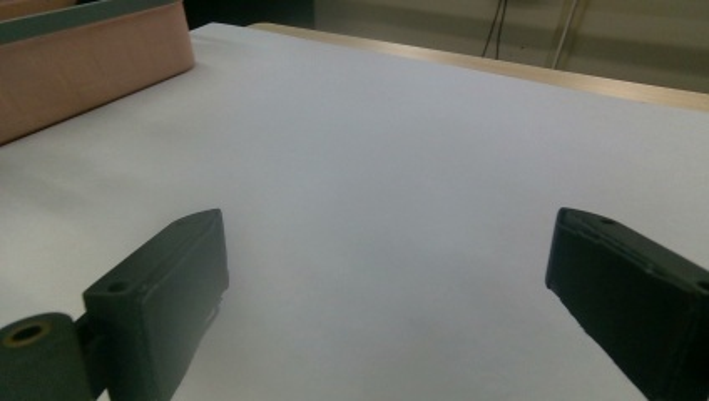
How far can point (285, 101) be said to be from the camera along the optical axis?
1.195 ft

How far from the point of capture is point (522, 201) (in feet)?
0.790

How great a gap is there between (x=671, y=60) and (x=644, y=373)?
1553mm

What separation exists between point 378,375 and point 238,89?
0.331 metres

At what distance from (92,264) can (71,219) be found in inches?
2.10

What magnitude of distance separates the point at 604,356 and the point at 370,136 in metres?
0.216

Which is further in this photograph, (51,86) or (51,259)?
(51,86)

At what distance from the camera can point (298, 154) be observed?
0.291 metres

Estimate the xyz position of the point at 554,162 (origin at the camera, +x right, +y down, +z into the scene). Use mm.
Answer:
(152, -29, 273)

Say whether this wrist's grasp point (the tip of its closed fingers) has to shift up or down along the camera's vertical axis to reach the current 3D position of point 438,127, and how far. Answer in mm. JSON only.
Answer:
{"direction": "up", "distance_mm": 72}

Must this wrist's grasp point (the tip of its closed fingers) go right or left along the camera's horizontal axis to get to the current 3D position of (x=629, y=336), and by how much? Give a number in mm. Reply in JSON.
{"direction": "right", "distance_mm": 45}

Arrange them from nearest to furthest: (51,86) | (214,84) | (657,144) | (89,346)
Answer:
1. (89,346)
2. (657,144)
3. (51,86)
4. (214,84)

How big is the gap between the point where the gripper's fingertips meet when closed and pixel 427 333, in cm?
8.5

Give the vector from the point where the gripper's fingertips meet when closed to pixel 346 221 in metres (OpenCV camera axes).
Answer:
(-0.013, 0.005, 0.119)

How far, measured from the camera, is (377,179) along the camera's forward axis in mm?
263

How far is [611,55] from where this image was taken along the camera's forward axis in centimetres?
123.6

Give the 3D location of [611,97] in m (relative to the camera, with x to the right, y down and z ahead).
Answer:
(0.251, -0.100, 0.350)

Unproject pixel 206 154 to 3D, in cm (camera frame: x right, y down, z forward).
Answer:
(-11.9, -3.8, 29.4)

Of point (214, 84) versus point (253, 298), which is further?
point (214, 84)

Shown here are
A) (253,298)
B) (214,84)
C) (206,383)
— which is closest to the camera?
(206,383)

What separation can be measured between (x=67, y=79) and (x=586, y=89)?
0.534 m

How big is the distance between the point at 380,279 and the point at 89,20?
1.150 ft

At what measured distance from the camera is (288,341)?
0.171 m

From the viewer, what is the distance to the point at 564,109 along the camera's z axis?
33.5 centimetres

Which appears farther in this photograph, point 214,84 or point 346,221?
point 214,84

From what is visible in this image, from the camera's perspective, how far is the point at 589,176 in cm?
25.9

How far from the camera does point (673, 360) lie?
2.46 inches
